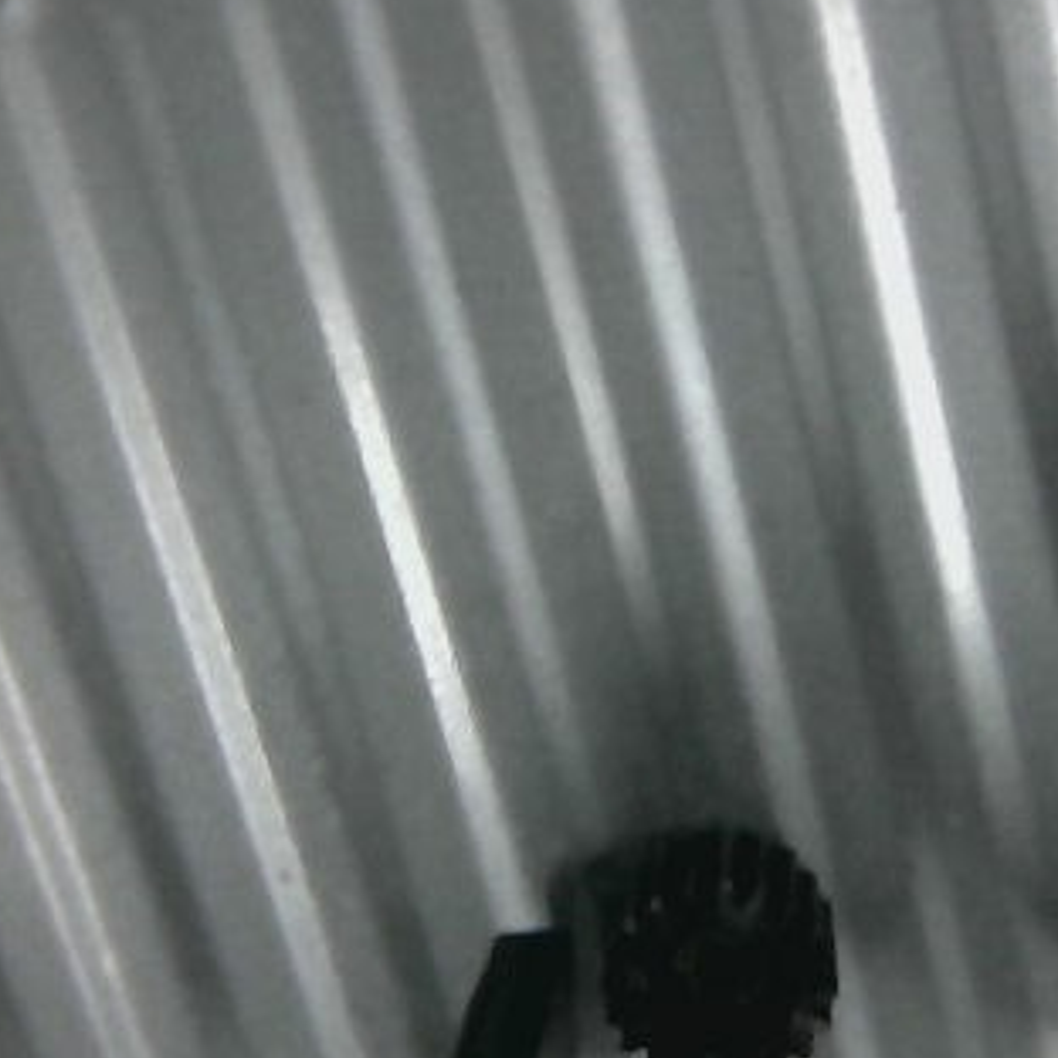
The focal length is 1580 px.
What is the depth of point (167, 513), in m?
0.14
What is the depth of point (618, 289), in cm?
14.2
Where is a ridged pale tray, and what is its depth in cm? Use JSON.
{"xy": [1035, 296], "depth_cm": 14.3}
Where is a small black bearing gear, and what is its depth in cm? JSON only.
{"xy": [713, 957], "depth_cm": 14.5}
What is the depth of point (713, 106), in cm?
13.9
